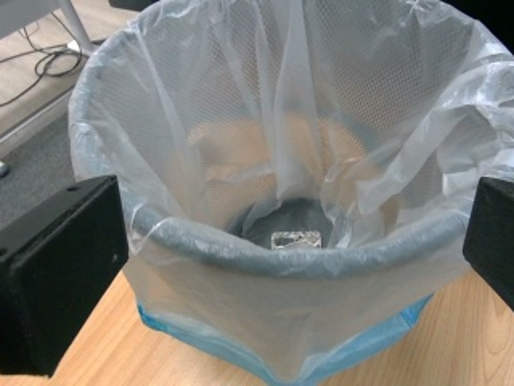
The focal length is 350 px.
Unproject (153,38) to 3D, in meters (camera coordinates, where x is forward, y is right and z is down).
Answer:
(0.230, -0.068, -0.102)

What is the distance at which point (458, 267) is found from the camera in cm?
13.8

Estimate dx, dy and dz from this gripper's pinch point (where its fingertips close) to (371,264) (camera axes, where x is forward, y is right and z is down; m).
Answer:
(0.007, 0.024, 0.018)

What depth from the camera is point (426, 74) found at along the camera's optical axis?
23.4 cm

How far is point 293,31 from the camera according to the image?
27.1 cm

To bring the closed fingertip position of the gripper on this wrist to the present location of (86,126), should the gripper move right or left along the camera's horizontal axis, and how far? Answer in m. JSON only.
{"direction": "left", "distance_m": 0.097}

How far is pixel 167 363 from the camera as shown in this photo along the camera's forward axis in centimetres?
35.7

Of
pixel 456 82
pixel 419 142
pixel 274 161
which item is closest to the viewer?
pixel 456 82

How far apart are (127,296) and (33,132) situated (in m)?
1.45

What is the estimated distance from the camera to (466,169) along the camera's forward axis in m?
0.17

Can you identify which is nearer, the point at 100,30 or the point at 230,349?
the point at 230,349

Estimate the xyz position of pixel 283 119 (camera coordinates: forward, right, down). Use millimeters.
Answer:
(330, 26, -69)

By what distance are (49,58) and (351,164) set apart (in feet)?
6.77

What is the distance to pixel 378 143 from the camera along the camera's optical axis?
0.30m

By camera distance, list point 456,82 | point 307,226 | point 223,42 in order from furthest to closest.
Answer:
1. point 307,226
2. point 223,42
3. point 456,82

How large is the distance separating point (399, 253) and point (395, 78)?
182 mm

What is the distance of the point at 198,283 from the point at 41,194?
4.665ft

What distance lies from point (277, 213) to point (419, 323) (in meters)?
0.20

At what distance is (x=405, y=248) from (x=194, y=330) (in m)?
0.16

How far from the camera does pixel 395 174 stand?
0.25 metres

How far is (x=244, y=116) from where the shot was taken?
0.33 meters

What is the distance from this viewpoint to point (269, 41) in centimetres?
27.8

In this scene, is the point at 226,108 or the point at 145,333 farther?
the point at 145,333

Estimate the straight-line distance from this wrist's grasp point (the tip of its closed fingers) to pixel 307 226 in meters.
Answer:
0.31

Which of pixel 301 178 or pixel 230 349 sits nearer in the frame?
pixel 230 349

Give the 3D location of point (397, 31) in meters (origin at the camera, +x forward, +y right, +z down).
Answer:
(0.235, 0.097, -0.112)

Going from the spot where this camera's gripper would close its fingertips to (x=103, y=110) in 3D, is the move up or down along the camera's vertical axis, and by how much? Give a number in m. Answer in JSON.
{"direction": "up", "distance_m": 0.051}
